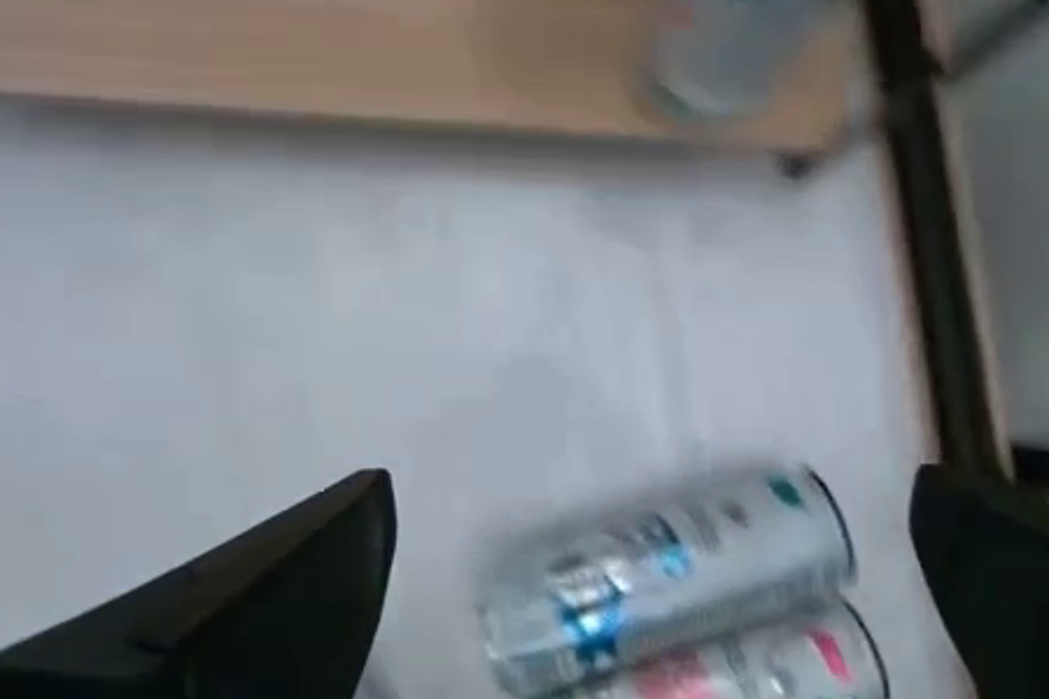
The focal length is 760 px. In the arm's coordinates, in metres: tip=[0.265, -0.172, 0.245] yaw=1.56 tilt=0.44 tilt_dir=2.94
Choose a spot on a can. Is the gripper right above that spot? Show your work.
Can: pixel (728, 560)
Where the gripper would land: (556, 462)
Error right in the picture ≈ 0.068 m
Error up in the picture ≈ -0.039 m
Picture right, in the arm's axes = (cos(yaw), sin(yaw)) = (cos(1.56), sin(1.56)) = (0.011, 1.000)
Picture up, in the arm's axes = (-sin(yaw), cos(yaw)) = (-1.000, 0.011)
Move = error right × picture right + error up × picture up = 0.068 × (0.011, 1.000) + (-0.039) × (-1.000, 0.011) = (0.040, 0.068) m
New position = tip + move = (0.265, -0.172) + (0.040, 0.068) = (0.305, -0.104) m
Distance to move = √(0.040² + 0.068²) = 0.079 m
Lined up (within 0.02 m)? 0.079 ≥ 0.02, so no
